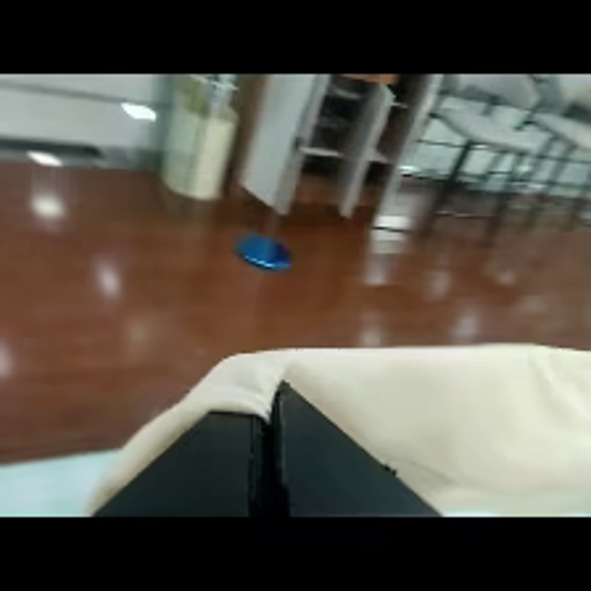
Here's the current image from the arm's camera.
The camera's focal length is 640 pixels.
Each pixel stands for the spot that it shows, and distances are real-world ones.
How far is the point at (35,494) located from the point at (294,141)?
It comes to 6.4 ft.
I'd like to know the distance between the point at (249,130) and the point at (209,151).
Just about 0.6 ft.
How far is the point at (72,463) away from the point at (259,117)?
Somewhere around 6.4 ft.
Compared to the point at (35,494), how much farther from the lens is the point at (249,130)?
The point at (249,130) is farther by 5.9 ft.
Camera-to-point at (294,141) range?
Roughly 8.1 ft from the viewpoint.
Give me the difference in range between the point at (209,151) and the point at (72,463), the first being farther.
Approximately 5.6 ft.
